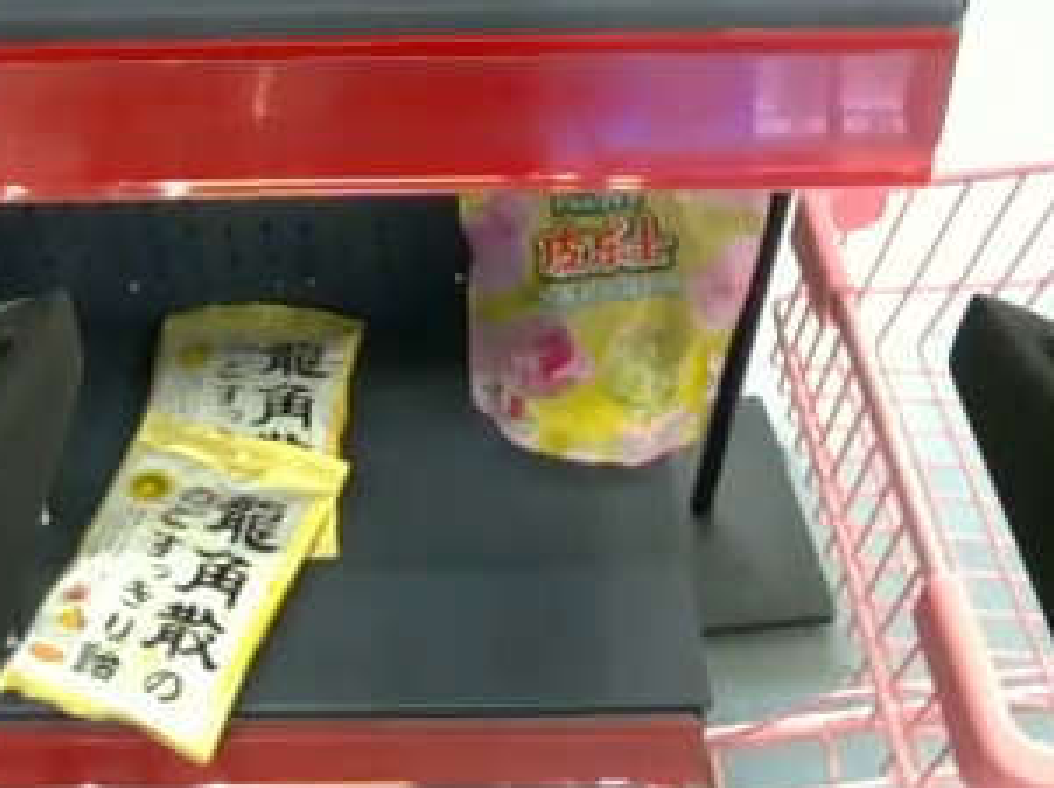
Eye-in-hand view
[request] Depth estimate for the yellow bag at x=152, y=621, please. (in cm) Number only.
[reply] 61.9
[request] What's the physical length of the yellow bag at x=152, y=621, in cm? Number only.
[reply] 17.6
